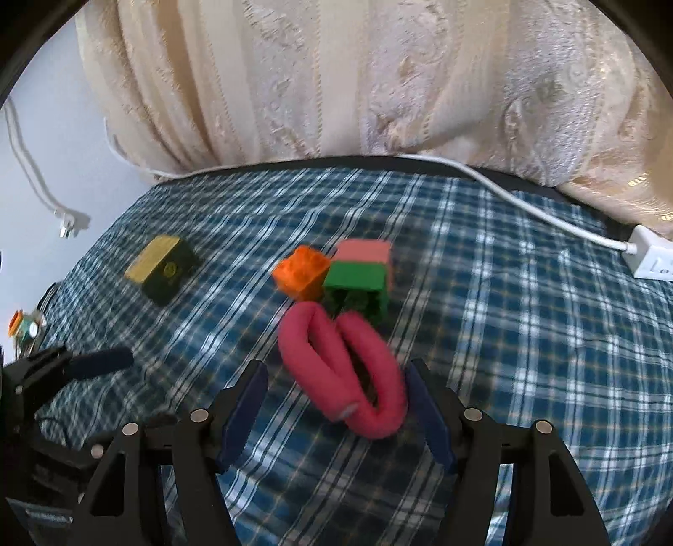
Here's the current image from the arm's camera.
What is the Euclidean distance between the surface at x=478, y=366 and the surface at x=531, y=145 in cm?
=> 22.0 centimeters
What is the Euclidean distance between the surface at x=279, y=276 and the surface at x=294, y=206 in cm?
=> 12.4 centimeters
What is the Euclidean distance between the surface at x=297, y=513 and the surface at x=181, y=297 in cm?
=> 19.6 centimeters
how far away is the surface at x=181, y=297 from the camera in this shot
Give it in cm.
=> 20.4 centimeters
camera to the surface at x=531, y=145 distance pls
Give it in cm.
=> 16.7 centimeters
Camera-to-surface at x=297, y=513 range in cm?
=> 8.9 centimeters
Along the optical axis, what's the offset from the surface at x=478, y=366 to the surface at x=279, y=276 in cm?
=> 4.5 centimeters
What's the z-distance of the surface at x=294, y=206 from the camera in cm?
=> 26.0 centimeters
